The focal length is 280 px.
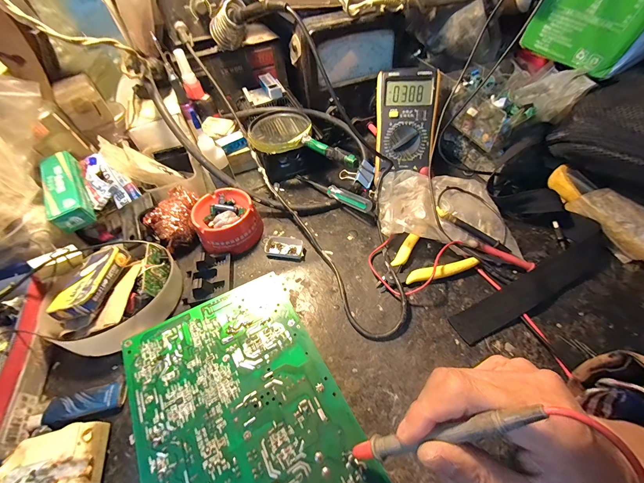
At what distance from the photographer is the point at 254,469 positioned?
0.672ft

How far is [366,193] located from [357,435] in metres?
0.315

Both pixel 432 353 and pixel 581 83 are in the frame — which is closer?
pixel 432 353

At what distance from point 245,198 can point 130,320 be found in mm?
194

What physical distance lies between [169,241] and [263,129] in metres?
0.225

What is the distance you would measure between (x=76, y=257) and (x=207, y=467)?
0.901 feet

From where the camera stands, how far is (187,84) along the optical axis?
1.443ft

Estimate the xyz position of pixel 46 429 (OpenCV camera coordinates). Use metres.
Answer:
(-0.245, 0.167, 0.247)

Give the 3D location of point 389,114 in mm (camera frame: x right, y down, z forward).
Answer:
(97, -184, 403)

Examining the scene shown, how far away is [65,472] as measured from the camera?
21.2 cm

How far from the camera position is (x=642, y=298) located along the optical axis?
0.302 meters

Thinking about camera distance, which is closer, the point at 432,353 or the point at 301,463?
the point at 301,463

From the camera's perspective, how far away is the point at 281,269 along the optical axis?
35.4cm

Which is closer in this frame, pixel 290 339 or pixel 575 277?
pixel 290 339

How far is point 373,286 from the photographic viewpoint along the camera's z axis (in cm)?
33.1

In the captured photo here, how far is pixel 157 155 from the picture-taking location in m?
0.441

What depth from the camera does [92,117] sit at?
418mm

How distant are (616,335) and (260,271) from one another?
386 millimetres

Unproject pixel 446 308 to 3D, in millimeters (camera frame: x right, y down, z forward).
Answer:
(138, 74, 308)

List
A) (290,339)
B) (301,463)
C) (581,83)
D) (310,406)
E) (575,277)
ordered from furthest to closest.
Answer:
(581,83) → (575,277) → (290,339) → (310,406) → (301,463)

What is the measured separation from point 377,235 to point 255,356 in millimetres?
216

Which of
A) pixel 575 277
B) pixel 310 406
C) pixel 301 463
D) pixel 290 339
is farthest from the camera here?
pixel 575 277

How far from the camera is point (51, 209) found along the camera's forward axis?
0.322 meters
